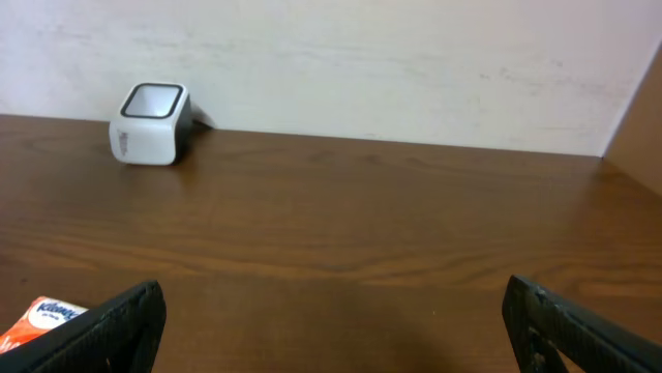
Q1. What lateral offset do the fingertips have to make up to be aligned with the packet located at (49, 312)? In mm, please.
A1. left by 196 millimeters

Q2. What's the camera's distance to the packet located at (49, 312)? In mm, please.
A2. 233 millimeters

